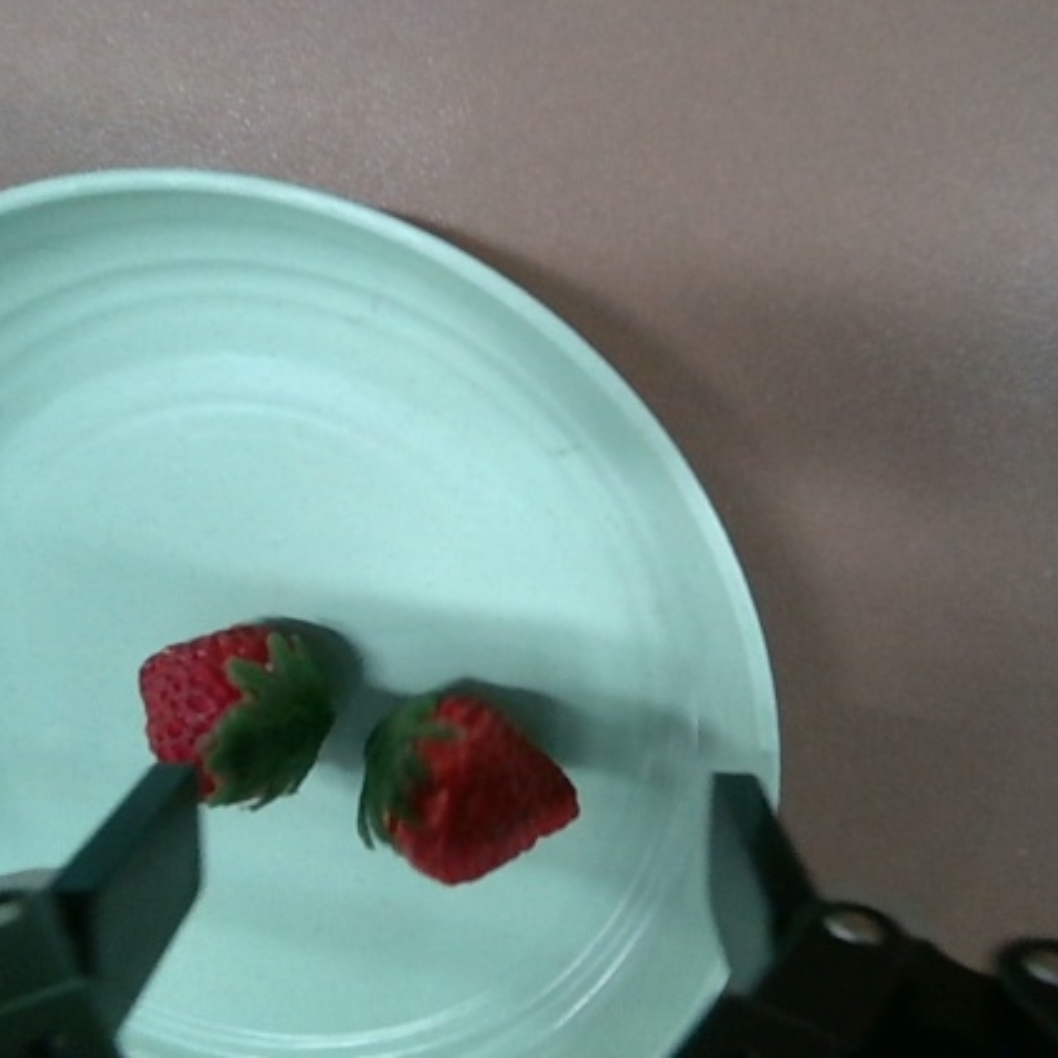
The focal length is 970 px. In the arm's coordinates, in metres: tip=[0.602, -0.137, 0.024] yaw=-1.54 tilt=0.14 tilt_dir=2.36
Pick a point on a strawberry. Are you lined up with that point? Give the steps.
Strawberry: pixel (461, 796)
Where the gripper would land: (454, 835)
Offset right in the image ≈ 0.000 m
Offset up in the image ≈ 0.006 m
Image right, in the arm's axes = (cos(yaw), sin(yaw)) = (cos(-1.54), sin(-1.54)) = (0.031, -1.000)
Image up, in the arm's axes = (-sin(yaw), cos(yaw)) = (1.000, 0.031)
Move = offset right × image right + offset up × image up = 0.000 × (0.031, -1.000) + 0.006 × (1.000, 0.031) = (0.006, 0.000) m
New position = tip + move = (0.602, -0.137) + (0.006, 0.000) = (0.608, -0.137) m
Distance to move = √(0.006² + 0.000²) = 0.006 m
Lined up (within 0.02 m)? 0.006 < 0.02, so yes
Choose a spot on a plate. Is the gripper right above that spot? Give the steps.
Plate: pixel (116, 413)
Where the gripper would land: (454, 835)
Offset right in the image ≈ -0.066 m
Offset up in the image ≈ 0.070 m
Image right, in the arm's axes = (cos(yaw), sin(yaw)) = (cos(-1.54), sin(-1.54)) = (0.031, -1.000)
Image up, in the arm's axes = (-sin(yaw), cos(yaw)) = (1.000, 0.031)
Move = offset right × image right + offset up × image up = -0.066 × (0.031, -1.000) + 0.070 × (1.000, 0.031) = (0.068, 0.068) m
New position = tip + move = (0.602, -0.137) + (0.068, 0.068) = (0.670, -0.069) m
Distance to move = √(0.068² + 0.068²) = 0.096 m
Lined up (within 0.02 m)? 0.096 ≥ 0.02, so no
